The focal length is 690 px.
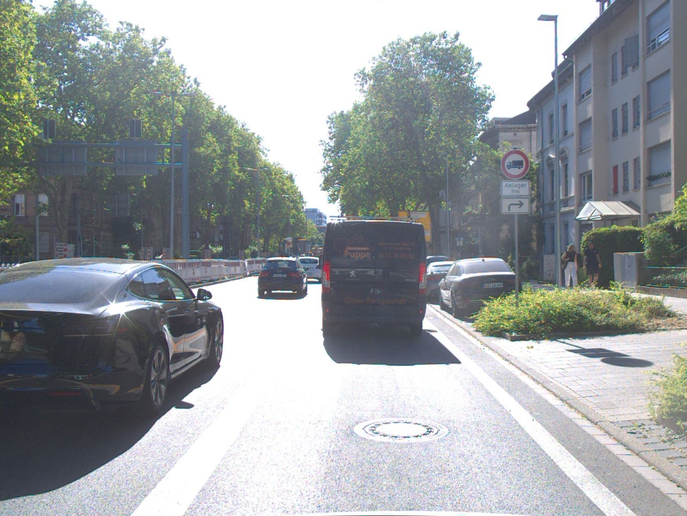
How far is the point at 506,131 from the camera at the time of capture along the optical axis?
66.5m

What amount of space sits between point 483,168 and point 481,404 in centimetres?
4556

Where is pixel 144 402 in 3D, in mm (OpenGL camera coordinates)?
(-1768, -1221, -6258)

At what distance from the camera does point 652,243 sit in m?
22.2

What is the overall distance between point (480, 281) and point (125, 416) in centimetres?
1230

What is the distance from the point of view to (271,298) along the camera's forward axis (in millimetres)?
25801

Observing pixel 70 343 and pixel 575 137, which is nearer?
pixel 70 343

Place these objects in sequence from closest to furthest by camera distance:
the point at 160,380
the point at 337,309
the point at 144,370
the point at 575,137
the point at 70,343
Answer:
the point at 70,343 → the point at 144,370 → the point at 160,380 → the point at 337,309 → the point at 575,137

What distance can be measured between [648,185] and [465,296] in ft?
57.2

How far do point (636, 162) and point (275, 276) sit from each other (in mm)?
19346

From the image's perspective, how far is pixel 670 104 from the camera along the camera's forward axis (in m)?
27.7

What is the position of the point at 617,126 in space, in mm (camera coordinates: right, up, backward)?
(14366, 6547, -35635)

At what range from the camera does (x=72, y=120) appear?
50588mm

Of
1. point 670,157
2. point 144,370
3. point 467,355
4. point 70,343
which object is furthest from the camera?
point 670,157

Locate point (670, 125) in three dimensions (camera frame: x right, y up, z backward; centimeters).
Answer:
(1347, 520, -2793)

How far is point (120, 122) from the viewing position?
1986 inches

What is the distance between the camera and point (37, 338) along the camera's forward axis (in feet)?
17.8

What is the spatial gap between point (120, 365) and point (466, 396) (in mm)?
3762

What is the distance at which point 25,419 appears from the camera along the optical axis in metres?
5.33

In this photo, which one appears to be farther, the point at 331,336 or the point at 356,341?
the point at 331,336

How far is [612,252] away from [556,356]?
18.0 m

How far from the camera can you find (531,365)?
9666 millimetres

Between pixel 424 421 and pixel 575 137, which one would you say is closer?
pixel 424 421
